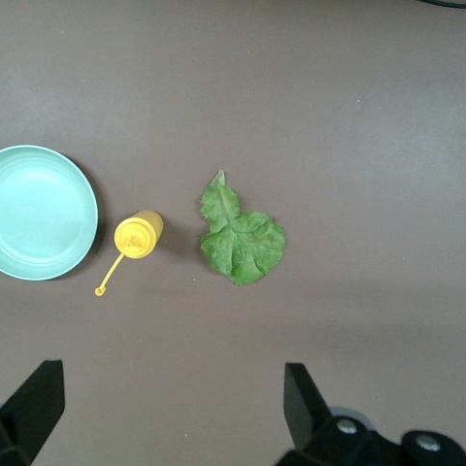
Q1. In standard image coordinates, is the x value of the yellow squeeze bottle near <138, 233> less than half the image width?
A1. yes

Q2. With respect to the leaf, does a leftward slide of the gripper in the camera image move it toward it or away from it?
A2. away from it

Q3. A stop to keep the leaf from being dragged toward the gripper should go on which side of the leaf, right or left, in the camera's view?
A3. left

